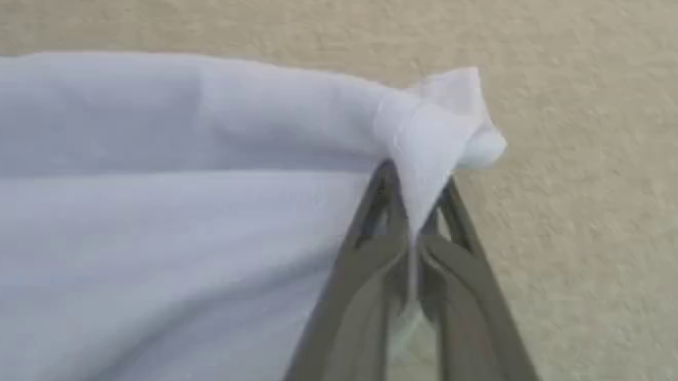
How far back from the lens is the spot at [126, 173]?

17.9 cm.

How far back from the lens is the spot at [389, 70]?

20.1 cm.

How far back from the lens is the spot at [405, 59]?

20.3 cm.

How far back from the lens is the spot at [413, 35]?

20.6 cm.

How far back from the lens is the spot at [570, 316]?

17.2 cm.

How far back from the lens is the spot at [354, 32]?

20.9 cm.

